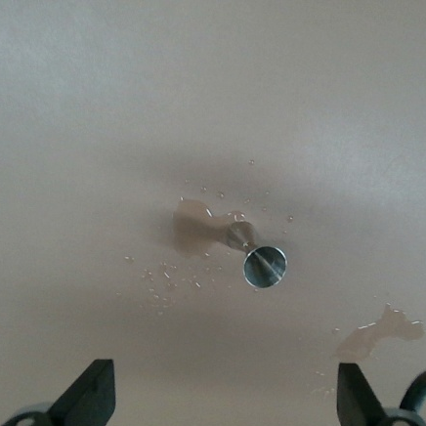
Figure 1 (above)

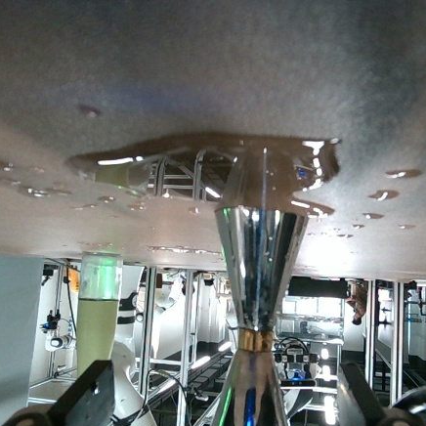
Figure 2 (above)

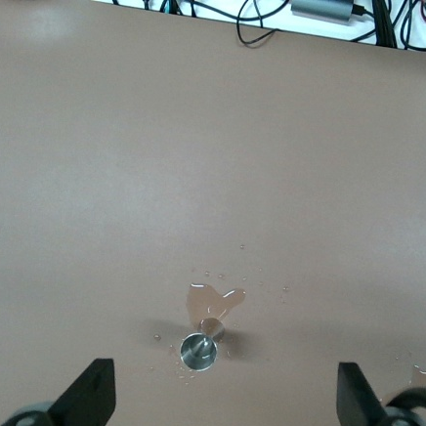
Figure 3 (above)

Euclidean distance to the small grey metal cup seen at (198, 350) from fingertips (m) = 0.339
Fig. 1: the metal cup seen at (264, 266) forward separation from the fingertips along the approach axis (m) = 0.242
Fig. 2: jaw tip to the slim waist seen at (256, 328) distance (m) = 0.030
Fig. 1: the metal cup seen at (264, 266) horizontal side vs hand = right
